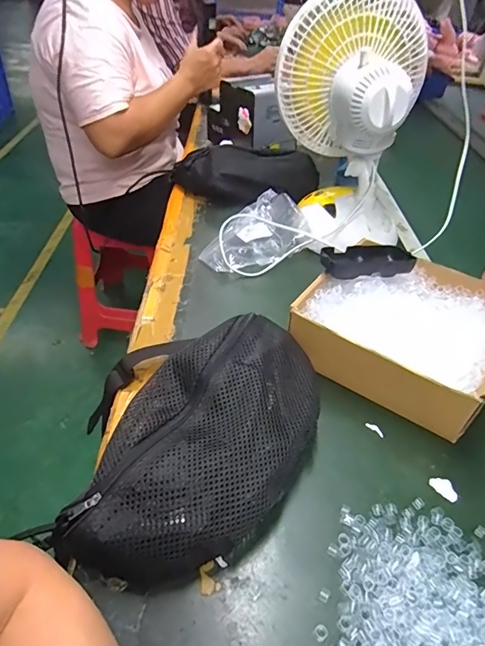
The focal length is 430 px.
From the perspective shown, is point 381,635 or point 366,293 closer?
point 381,635

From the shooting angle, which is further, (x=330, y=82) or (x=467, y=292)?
(x=330, y=82)

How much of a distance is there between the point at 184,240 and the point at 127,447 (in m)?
0.42

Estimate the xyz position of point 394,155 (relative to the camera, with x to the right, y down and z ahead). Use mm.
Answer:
(583, -640, 1642)

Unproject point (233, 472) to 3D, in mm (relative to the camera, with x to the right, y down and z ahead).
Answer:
(-7, 115, 326)

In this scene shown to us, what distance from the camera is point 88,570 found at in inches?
12.56

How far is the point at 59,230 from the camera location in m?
1.94

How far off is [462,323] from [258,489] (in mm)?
291

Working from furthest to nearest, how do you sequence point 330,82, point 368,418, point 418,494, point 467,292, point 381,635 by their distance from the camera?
point 330,82
point 467,292
point 368,418
point 418,494
point 381,635

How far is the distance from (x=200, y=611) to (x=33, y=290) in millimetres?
1546

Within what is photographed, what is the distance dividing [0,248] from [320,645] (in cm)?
189.4

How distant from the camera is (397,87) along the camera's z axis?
1.663 ft

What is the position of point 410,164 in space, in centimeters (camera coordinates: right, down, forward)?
(63.1, -59.4, 161.2)

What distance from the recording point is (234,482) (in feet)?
1.05

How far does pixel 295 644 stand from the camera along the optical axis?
289 mm

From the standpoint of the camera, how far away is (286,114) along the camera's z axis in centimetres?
63.0

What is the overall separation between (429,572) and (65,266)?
1.67m

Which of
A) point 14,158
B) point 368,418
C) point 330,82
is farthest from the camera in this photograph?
point 14,158

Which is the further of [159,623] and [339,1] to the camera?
[339,1]

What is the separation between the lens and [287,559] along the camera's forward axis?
330mm

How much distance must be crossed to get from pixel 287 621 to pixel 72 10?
3.431 ft

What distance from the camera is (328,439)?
0.41 meters

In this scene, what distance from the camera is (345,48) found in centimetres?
56.9
